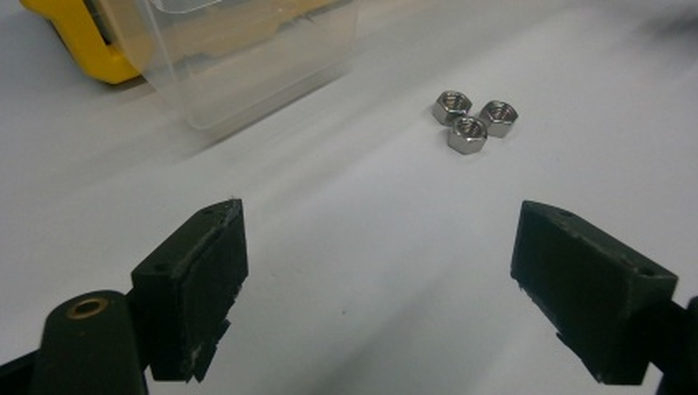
Set the gripper width for one of the hex nuts: how wide is it, in cm? Round it. 2
